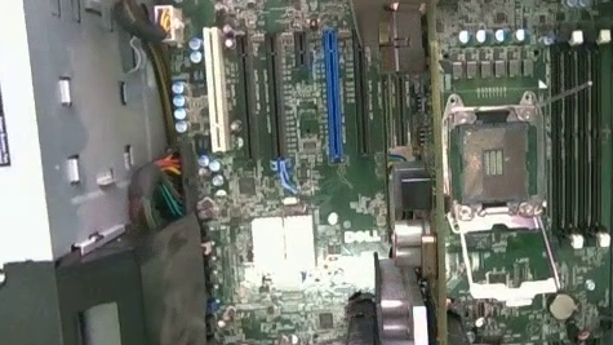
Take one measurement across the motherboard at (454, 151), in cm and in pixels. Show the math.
True size ≈ 30.5 cm
Edges: (198, 178), (609, 135)
Size in the image = √((609 − 198)² + (178 − 135)²) = 413 px
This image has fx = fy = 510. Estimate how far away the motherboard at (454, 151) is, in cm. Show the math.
Depth = focal length × true size / size in the image = 510 × 30.5 / 413 = 37.7 cm
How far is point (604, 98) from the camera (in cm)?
37.6
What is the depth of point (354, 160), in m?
0.373
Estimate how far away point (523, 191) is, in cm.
37.9
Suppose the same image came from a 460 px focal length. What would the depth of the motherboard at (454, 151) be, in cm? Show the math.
Depth = focal length × true size / size in the image = 460 × 30.5 / 413 = 34.0 cm
